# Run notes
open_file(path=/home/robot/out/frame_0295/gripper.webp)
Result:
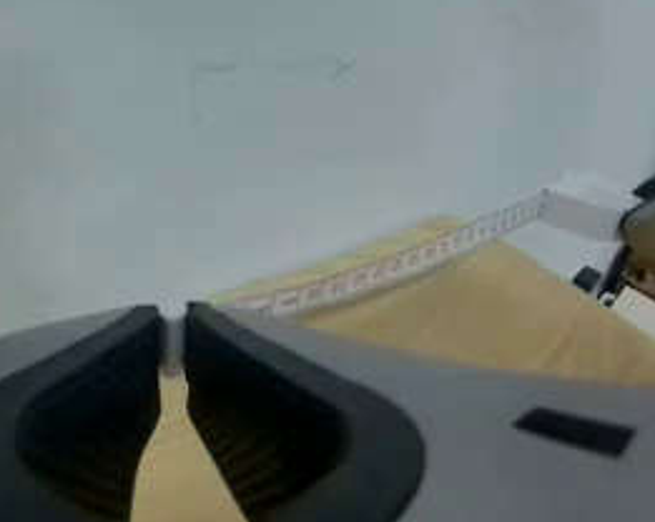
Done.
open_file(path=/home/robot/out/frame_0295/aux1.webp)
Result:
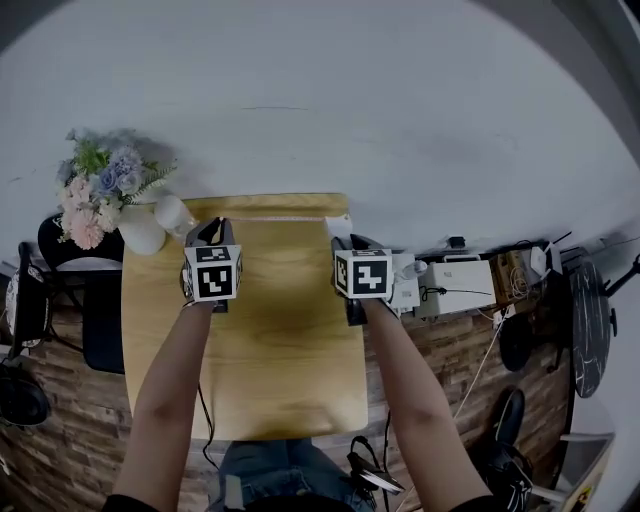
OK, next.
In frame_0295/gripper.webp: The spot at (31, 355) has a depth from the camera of 2.6 inches.
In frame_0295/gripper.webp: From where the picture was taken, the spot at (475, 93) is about 13.2 inches away.
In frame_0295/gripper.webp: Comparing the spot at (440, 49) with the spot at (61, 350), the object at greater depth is the spot at (440, 49).
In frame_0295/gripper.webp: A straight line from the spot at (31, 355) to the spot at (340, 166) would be 9.1 inches long.
